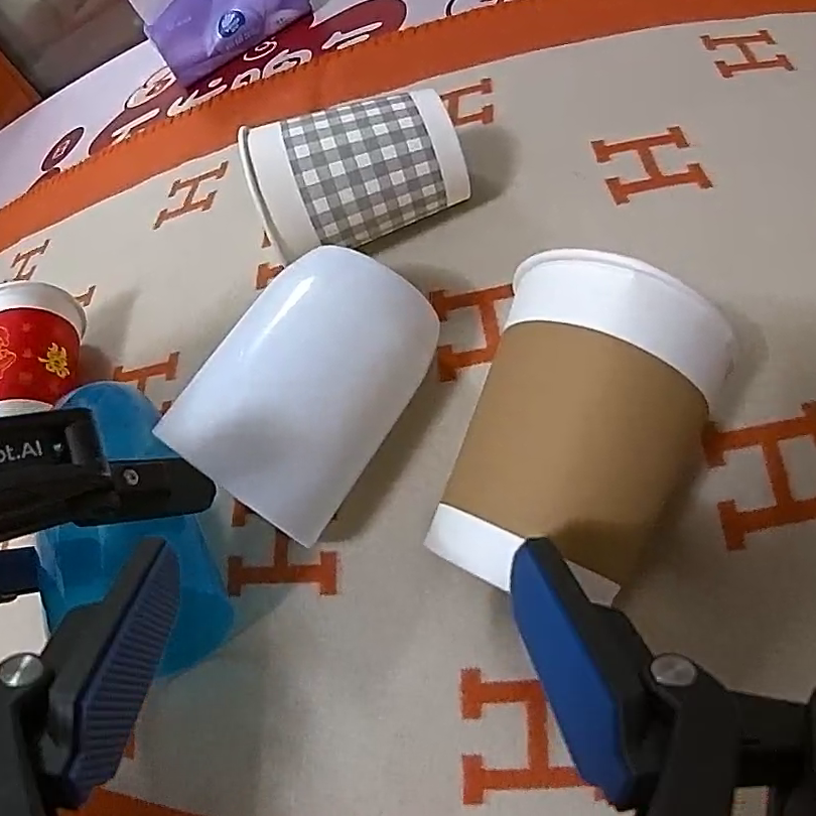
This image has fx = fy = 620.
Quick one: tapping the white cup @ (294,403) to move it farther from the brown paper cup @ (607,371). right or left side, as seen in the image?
right
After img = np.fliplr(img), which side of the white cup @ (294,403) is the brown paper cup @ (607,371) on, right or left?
left
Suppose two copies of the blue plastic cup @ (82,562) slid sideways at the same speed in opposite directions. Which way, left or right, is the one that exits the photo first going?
left
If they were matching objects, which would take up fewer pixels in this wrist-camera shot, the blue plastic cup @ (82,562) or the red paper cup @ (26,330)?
the red paper cup
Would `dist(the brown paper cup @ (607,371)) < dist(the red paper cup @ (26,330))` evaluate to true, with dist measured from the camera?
yes
